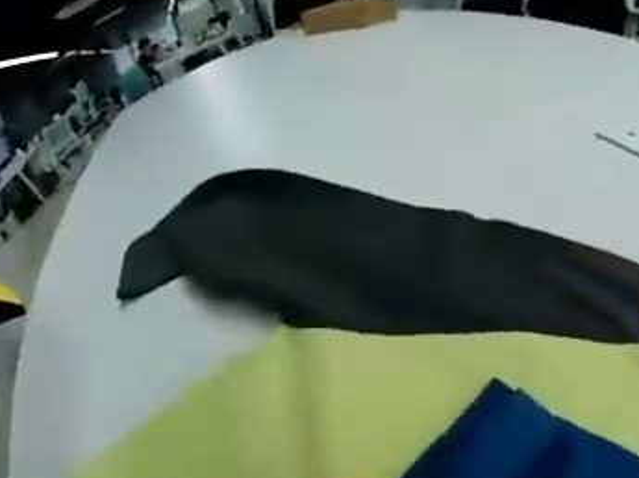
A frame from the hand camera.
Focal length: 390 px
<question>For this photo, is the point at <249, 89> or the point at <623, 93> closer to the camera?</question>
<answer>point at <623, 93></answer>
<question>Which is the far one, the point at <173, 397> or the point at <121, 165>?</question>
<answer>point at <121, 165></answer>
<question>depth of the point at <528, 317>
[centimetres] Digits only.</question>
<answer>15.4</answer>
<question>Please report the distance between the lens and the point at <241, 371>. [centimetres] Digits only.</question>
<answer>18.2</answer>
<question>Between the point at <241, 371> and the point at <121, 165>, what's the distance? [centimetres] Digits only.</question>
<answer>56.6</answer>
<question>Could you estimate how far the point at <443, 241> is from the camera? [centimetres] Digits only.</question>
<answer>21.0</answer>
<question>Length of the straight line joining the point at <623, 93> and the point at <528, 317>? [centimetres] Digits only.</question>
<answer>39.0</answer>
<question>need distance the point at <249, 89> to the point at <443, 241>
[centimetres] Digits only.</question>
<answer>60.8</answer>
